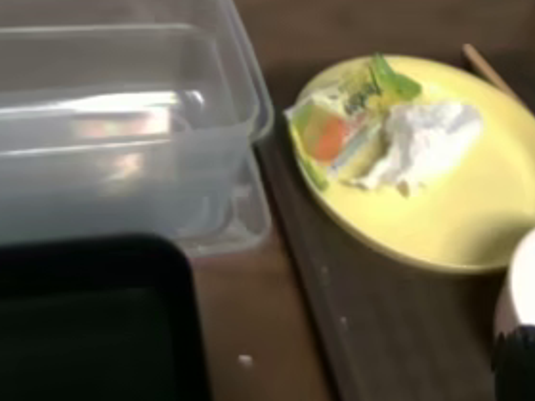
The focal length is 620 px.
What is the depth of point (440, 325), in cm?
34.6
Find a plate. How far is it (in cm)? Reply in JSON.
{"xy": [451, 230], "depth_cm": 39.0}
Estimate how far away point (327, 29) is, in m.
0.525
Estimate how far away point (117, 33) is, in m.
0.382
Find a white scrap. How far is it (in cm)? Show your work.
Location: (434, 130)
Opposite edges: (384, 130), (453, 167)
Span in pixels = sqrt((453 - 384)**2 + (167 - 130)**2) = 78 px
Real span ~ 5.4 cm
Distance = focal length * real span / span in pixels = 620 * 5.4 / 78 = 42.9 cm
